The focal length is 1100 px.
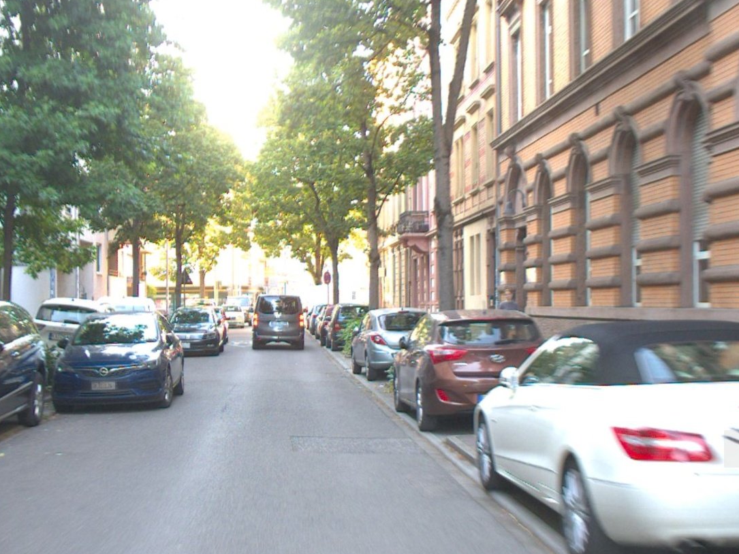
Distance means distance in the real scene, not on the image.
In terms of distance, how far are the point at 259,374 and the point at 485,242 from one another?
1241cm

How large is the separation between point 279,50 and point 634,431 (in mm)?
15394

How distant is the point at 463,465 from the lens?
10.9 meters

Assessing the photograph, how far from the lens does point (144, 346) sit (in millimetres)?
16843

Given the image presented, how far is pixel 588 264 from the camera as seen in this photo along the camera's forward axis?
82.4 ft

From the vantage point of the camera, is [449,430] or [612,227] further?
[612,227]

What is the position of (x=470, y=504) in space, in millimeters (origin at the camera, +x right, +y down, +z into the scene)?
(792, 1699, 8648)

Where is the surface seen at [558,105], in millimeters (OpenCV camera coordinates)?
(4323, -3754, 25722)

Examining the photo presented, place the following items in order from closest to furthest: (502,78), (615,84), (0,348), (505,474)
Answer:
1. (505,474)
2. (0,348)
3. (615,84)
4. (502,78)

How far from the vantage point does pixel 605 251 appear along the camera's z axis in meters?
22.5

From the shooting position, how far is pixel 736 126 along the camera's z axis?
15.6 metres

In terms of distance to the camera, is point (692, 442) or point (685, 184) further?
point (685, 184)

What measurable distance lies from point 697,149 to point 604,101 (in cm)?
452

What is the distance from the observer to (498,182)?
32.9 meters

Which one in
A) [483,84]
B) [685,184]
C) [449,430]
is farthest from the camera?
[483,84]

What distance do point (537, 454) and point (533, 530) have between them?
0.50 meters

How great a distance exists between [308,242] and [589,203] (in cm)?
4339

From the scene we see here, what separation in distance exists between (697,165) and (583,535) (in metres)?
12.7

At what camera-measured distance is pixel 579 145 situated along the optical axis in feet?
80.1

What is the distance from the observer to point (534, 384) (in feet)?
26.7

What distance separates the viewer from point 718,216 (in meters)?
16.3

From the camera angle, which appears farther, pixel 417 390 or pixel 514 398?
pixel 417 390

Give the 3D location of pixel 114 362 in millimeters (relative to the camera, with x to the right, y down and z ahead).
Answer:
(-3797, 1212, 16197)
